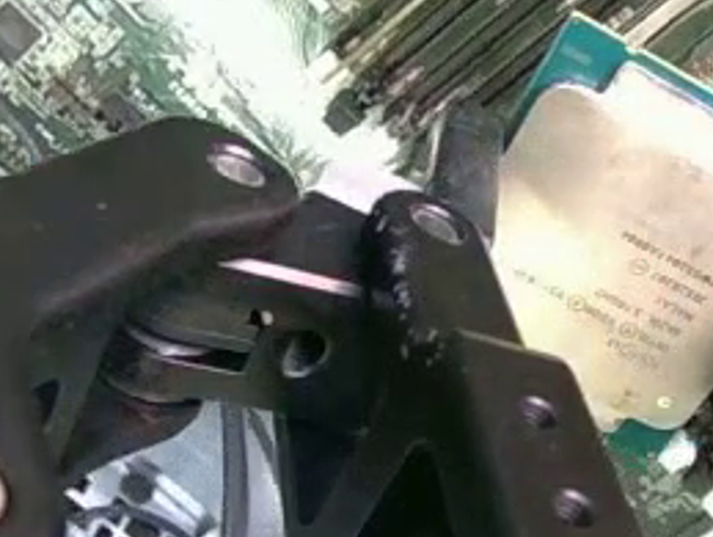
The cpu at pixel (x=642, y=268) sits 13.8 cm from the camera.
Measured from the camera, pixel (x=706, y=78) is 25.0 cm away.
The z-distance from the camera to pixel (x=350, y=320) is 10.7 cm.
Pixel (x=100, y=499) and the cpu at pixel (x=642, y=268) sit about 24.1 cm from each other.
The distance from the camera to pixel (x=640, y=61) comes out to 13.0 cm.
